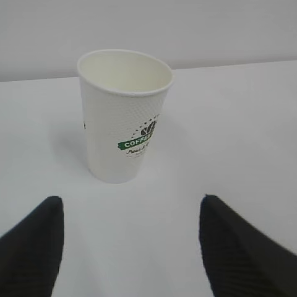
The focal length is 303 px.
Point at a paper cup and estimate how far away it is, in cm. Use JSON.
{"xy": [125, 118], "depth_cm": 25.6}
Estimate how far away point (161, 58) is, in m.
0.56
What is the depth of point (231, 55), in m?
0.61
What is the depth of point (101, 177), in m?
0.32
